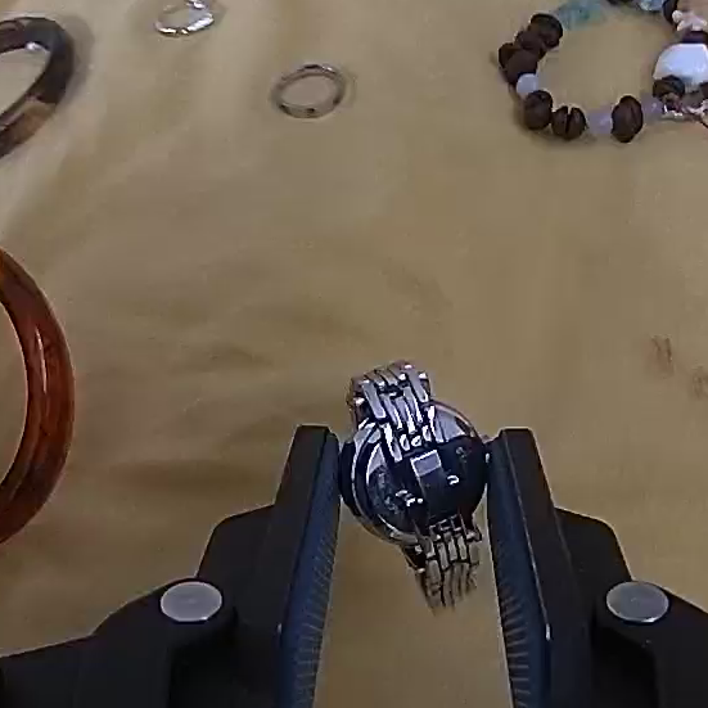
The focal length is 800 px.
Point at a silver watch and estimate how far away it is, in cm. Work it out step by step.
Pixel: (409, 478)
Opposite edges: (364, 526), (476, 429)
Apparent size = √((476 − 364)² + (526 − 429)²) = 148 px
Physical size ≈ 2.2 cm
Distance from the camera = focal length × physical size / apparent size = 800 × 2.2 / 148 = 11.9 cm
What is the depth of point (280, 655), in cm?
7.1
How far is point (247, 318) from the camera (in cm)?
18.9
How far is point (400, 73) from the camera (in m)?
0.23
